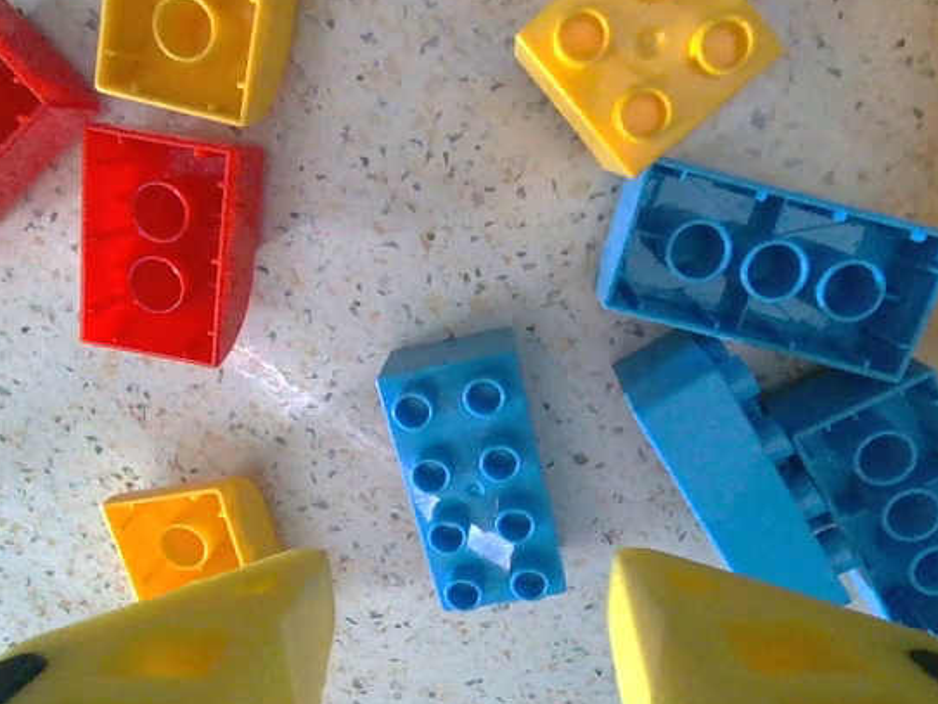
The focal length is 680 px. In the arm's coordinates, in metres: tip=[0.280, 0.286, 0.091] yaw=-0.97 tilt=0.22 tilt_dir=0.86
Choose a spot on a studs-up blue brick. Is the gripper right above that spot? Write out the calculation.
Studs-up blue brick: at (471, 467)
Spot straight below the gripper: (483, 422)
Offset right in the picture ≈ -0.003 m
Offset up in the picture ≈ -0.013 m
Picture right, in the arm's axes = (cos(yaw), sin(yaw)) = (cos(-0.97), sin(-0.97)) = (0.565, -0.825)
Picture up, in the arm's axes = (-sin(yaw), cos(yaw)) = (0.825, 0.565)
Move = offset right * picture right + offset up * picture up = -0.003 * (0.565, -0.825) + (-0.013) * (0.825, 0.565) = (-0.012, -0.005) m
Goal = tip + move = (0.280, 0.286) + (-0.012, -0.005) = (0.268, 0.281) m
Distance to move = sqrt((-0.012)^2 + (-0.005)^2) = 0.013 m
Lined up (within 0.02 m)? 0.013 < 0.02, so yes
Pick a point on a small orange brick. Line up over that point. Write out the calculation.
Small orange brick: at (180, 535)
Spot straight below the gripper: (483, 422)
Offset right in the picture ≈ -0.075 m
Offset up in the picture ≈ -0.031 m
Picture right, in the arm's axes = (cos(yaw), sin(yaw)) = (cos(-0.97), sin(-0.97)) = (0.565, -0.825)
Picture up, in the arm's axes = (-sin(yaw), cos(yaw)) = (0.825, 0.565)
Move = offset right * picture right + offset up * picture up = -0.075 * (0.565, -0.825) + (-0.031) * (0.825, 0.565) = (-0.068, 0.044) m
Goal = tip + move = (0.280, 0.286) + (-0.068, 0.044) = (0.212, 0.330) m
Distance to move = sqrt((-0.068)^2 + 0.044^2) = 0.081 m
Lined up already (within 0.02 m)? 0.081 >= 0.02, so no
